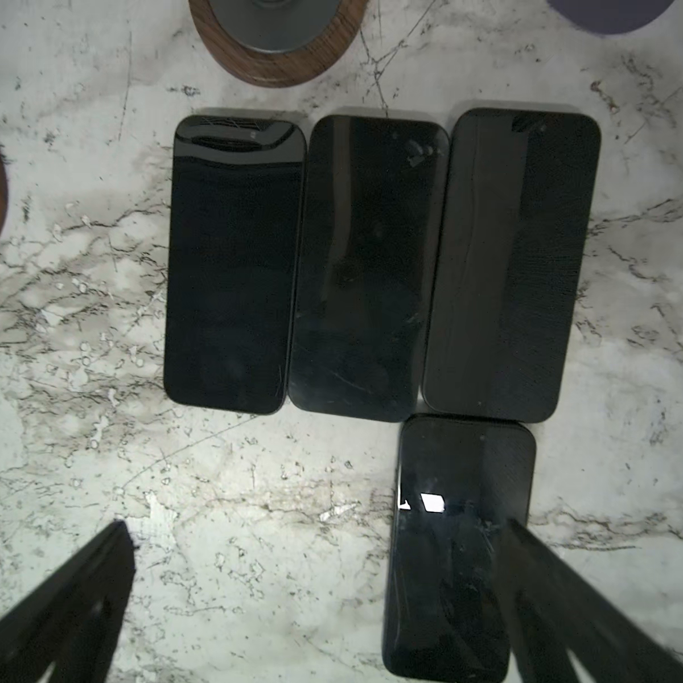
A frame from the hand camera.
how to center the jaws on the black phone at (x=238, y=160)? left or right, up or down, how much
In centimeters, please. Answer in JSON. Count right and down as positive.
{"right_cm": -4, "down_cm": -7}
I want to point straight at the dark phone at (x=522, y=167). In my camera view, up or down? Answer in JSON.
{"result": "up"}
9cm forward along the gripper axis — would that still leave it short of the dark phone at (x=522, y=167)? Answer in JSON.
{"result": true}
What's the lateral misalignment of the dark phone at (x=522, y=167) relative to the jaws, in centimeters? Answer in JSON. Count right as positive.
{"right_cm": 11}
Find the depth of the black phone at (x=238, y=160). In centimeters, please. Answer in JSON.
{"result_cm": 20}
